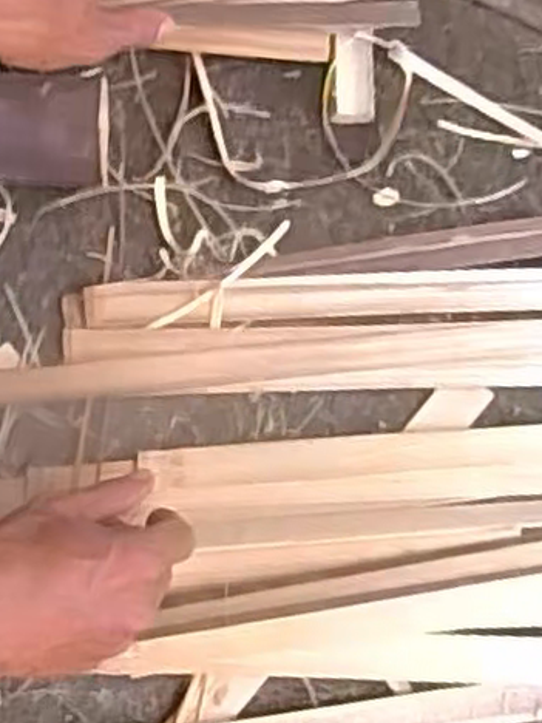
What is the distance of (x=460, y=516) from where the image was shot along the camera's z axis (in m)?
0.57

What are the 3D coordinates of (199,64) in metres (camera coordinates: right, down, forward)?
(-0.045, -0.183, 0.665)

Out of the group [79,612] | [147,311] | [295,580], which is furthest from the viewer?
[147,311]

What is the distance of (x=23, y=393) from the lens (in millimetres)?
597

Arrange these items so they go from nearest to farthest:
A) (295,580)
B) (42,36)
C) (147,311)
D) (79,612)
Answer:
(79,612), (42,36), (295,580), (147,311)

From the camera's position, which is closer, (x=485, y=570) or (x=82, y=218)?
(x=485, y=570)

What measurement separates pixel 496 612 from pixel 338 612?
84 mm

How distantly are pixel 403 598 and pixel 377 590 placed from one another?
14 mm

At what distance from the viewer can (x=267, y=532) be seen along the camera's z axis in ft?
1.85

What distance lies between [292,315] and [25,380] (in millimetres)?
158

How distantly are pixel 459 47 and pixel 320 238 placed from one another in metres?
0.16

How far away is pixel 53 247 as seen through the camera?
63.1cm

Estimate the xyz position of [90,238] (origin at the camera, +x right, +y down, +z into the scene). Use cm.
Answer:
(-10.9, -7.4, 63.6)

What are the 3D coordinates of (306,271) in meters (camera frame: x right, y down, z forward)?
(0.020, -0.052, 0.626)

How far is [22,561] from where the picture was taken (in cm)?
44.0

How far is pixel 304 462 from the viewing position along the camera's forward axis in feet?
1.93

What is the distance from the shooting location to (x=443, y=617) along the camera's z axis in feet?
1.83

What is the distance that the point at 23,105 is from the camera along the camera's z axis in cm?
59.4

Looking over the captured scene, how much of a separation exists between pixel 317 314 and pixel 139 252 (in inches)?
4.42

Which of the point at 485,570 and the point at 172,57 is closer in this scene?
the point at 485,570

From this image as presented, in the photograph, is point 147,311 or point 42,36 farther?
point 147,311

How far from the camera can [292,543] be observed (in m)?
0.56

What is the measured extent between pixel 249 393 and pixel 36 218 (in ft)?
0.55
